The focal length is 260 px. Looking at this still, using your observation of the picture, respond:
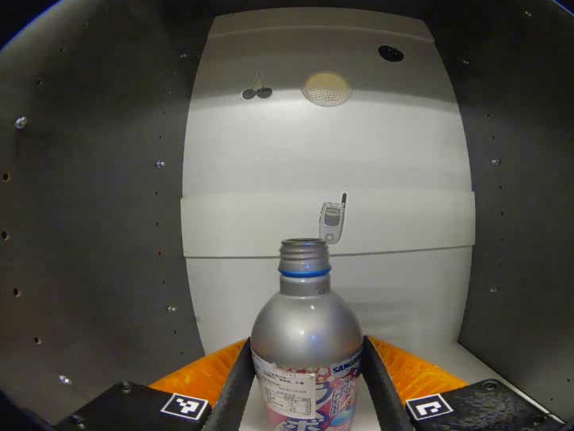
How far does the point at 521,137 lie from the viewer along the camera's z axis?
15.1 cm

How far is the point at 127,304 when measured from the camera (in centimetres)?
15.7

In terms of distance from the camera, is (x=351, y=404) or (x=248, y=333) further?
(x=248, y=333)

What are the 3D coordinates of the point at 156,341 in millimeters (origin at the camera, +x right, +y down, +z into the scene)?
(-122, 125, 180)

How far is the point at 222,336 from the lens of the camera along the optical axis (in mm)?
266

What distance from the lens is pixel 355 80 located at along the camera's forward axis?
0.873ft

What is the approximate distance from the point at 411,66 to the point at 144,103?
1.073 feet

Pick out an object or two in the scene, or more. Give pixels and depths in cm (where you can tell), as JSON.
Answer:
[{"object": "cabinet", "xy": [71, 243]}, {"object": "bottle", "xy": [306, 363], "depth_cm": 9.4}]

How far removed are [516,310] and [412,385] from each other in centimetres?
19.0

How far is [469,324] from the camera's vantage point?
0.228 meters

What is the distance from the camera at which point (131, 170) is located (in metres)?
0.176

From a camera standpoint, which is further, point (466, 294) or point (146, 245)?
point (466, 294)

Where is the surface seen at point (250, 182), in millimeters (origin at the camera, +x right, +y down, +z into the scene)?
(-39, -40, 266)

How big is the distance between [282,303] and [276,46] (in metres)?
0.351

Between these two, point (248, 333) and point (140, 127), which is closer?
point (140, 127)

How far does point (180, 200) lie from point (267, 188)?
0.101m

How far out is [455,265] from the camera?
0.807 ft

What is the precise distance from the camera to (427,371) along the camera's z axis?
81mm
